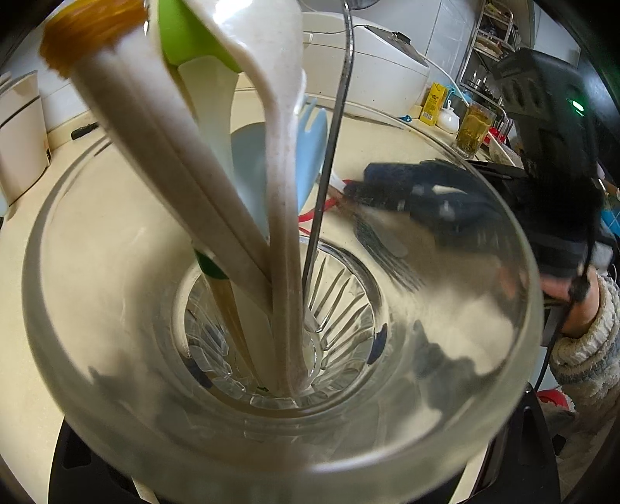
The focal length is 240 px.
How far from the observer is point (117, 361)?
0.097 meters

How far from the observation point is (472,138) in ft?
1.239

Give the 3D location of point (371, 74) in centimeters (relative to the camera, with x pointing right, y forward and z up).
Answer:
(10.9, 29.2, 30.8)

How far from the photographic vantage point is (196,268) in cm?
14.5

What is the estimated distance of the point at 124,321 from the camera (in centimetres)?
11.2

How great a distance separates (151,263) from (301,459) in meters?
0.150

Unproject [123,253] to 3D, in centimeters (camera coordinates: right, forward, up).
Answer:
(-13.5, 14.0, 0.7)

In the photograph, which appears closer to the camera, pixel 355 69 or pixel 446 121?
pixel 355 69

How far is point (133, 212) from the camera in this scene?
0.543 feet

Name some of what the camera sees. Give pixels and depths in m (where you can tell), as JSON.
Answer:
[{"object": "clear glass jar", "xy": [445, 310]}, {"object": "thin metal handle", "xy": [333, 135]}, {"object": "yellow carton", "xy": [433, 104], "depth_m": 0.481}, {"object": "white appliance", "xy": [19, 135]}, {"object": "jar stand white speckled spoons", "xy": [286, 194]}, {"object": "pale blue spork", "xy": [310, 156]}]

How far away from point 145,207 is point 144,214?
0.011 meters

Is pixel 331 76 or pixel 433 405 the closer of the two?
pixel 433 405

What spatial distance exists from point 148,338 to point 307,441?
4.01 inches

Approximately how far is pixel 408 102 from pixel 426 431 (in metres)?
0.507

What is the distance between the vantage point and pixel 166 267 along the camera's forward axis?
0.141m

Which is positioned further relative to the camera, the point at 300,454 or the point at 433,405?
the point at 433,405

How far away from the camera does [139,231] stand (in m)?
0.155

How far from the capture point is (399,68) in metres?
0.275
